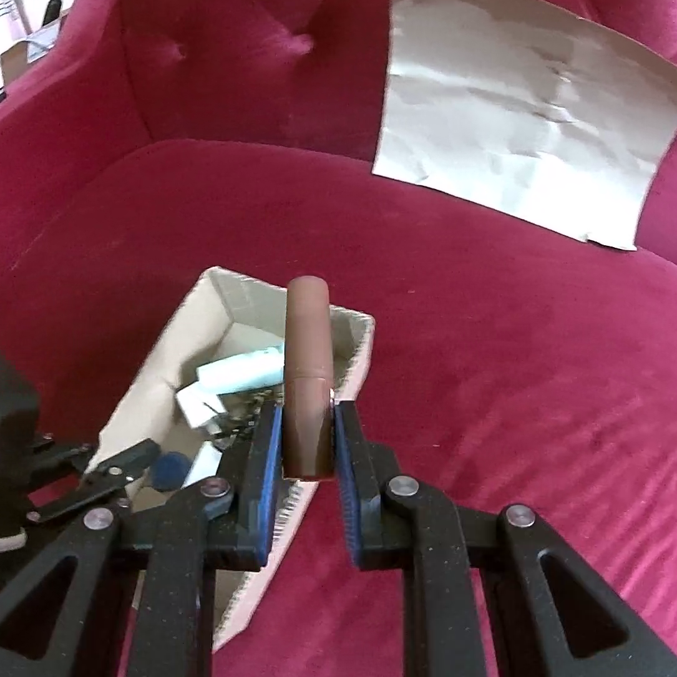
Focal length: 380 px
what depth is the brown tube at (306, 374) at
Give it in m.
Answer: 0.120
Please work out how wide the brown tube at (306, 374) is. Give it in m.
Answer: 0.016
